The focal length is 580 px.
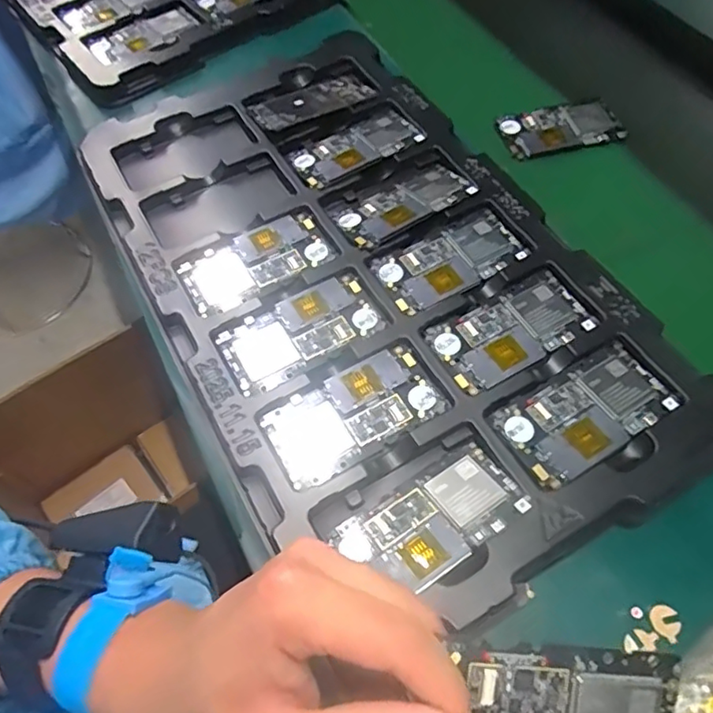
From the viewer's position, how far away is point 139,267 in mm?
487

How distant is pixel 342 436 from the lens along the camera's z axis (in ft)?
1.361

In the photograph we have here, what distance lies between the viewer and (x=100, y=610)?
262 mm

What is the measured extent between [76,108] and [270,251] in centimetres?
32.5

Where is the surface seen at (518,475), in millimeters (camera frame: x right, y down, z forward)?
(110, 80, 392)

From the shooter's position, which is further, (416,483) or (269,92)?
(269,92)

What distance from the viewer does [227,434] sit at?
0.407 meters

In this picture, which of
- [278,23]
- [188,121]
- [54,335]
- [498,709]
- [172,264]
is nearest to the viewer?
[498,709]

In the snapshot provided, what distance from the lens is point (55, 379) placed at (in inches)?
27.82

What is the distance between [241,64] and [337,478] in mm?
479

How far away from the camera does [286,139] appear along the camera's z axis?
1.851 feet

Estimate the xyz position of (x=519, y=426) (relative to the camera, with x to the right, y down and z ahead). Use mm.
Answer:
(115, 49, 408)

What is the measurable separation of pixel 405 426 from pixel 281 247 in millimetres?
197

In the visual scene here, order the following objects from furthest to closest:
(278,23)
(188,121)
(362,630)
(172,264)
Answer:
(278,23) > (188,121) > (172,264) > (362,630)

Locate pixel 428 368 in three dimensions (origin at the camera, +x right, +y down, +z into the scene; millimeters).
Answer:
(55, 9, 442)

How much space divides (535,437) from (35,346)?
1243mm

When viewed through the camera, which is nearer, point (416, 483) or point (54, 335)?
point (416, 483)

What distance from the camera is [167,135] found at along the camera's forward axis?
0.581m

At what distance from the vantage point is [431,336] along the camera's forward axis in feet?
1.489

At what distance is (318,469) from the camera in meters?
0.402

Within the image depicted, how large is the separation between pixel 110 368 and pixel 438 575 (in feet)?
1.501

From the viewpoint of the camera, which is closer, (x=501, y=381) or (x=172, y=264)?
(x=501, y=381)

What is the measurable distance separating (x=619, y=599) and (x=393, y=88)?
493 mm
